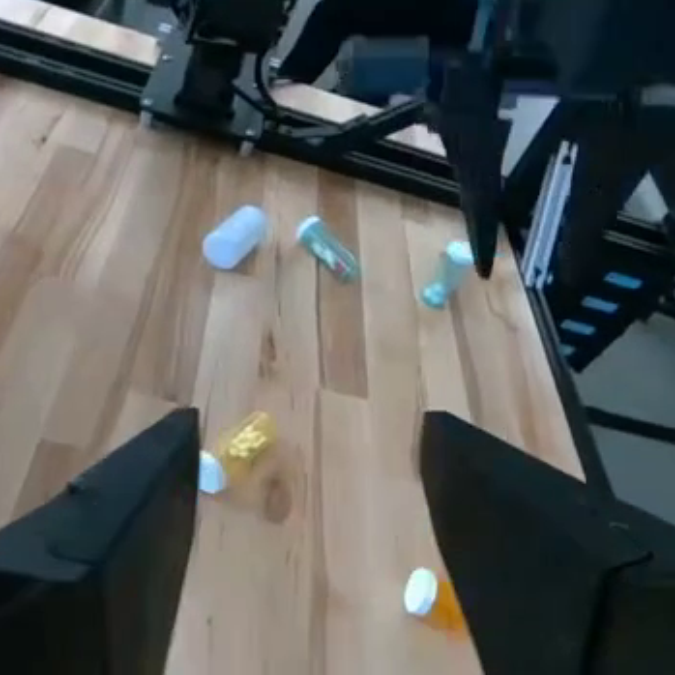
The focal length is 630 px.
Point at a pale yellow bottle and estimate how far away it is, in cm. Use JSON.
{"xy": [246, 441], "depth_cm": 41.3}
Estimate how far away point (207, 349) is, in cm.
46.5
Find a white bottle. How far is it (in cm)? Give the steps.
Location: (236, 236)
Endpoints: (208, 263), (262, 209)
Apparent span = √((262 − 208)² + (263 − 209)²) = 76 px
Actual span ≈ 6.7 cm
Depth = focal length × actual span ÷ apparent span = 630 × 6.7 ÷ 76 = 55.5 cm
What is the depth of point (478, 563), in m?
0.09
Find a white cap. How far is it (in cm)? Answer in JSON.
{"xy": [422, 581], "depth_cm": 37.3}
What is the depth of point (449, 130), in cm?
27.2
